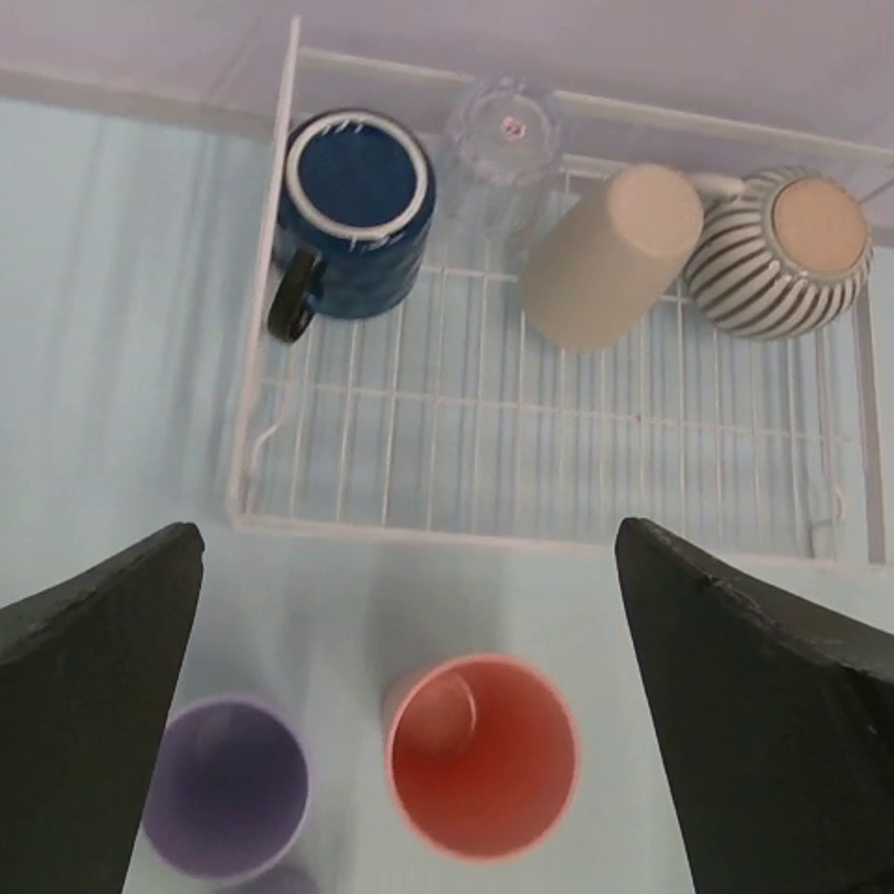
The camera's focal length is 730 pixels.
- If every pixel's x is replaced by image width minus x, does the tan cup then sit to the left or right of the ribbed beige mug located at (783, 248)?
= right
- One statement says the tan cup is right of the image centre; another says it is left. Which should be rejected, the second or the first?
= the second
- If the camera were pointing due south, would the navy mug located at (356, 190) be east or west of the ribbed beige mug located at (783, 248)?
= east
